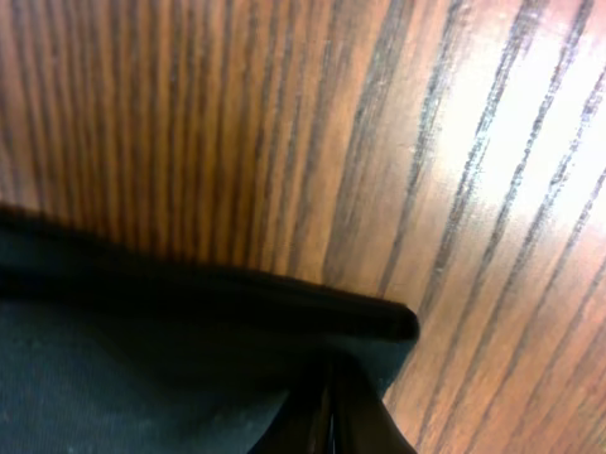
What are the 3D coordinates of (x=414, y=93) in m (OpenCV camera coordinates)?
(0.020, -0.024, 0.071)

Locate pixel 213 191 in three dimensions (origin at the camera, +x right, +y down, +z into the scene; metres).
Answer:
(-0.017, -0.007, 0.079)

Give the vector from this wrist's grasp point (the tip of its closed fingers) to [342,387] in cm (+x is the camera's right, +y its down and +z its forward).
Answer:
(0.0, -0.6, -2.2)

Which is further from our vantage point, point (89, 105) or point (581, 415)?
point (581, 415)

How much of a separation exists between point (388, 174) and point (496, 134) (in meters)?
0.022

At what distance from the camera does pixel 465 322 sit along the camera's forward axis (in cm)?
9.8

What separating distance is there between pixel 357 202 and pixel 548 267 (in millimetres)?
50

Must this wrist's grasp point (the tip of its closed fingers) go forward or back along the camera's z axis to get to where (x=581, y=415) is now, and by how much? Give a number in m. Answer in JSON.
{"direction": "forward", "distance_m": 0.026}

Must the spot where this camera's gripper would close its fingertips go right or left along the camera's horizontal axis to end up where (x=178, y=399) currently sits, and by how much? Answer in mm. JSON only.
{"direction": "left", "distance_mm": 37}

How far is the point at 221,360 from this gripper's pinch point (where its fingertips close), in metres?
0.026

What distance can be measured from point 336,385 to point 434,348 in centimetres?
3.9

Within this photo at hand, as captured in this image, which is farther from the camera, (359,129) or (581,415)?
(581,415)

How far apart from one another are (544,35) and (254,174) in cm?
5.7

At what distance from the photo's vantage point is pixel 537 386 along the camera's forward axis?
0.112 meters

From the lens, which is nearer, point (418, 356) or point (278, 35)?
point (278, 35)

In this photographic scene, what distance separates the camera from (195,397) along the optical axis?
0.339 feet

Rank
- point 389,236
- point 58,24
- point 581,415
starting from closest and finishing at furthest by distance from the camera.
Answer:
point 58,24, point 389,236, point 581,415

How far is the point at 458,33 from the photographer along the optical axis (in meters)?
0.066

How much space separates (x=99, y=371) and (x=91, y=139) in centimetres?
5.5

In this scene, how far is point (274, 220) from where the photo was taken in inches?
3.22

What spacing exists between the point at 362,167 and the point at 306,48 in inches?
0.92

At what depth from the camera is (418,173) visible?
0.078 metres

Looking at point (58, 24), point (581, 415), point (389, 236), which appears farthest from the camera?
point (581, 415)

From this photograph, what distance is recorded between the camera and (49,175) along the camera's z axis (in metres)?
0.075

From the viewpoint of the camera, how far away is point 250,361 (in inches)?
3.81

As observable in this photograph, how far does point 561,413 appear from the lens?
11.9cm

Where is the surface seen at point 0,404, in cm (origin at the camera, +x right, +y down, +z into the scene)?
(-7.1, 4.2, 10.1)
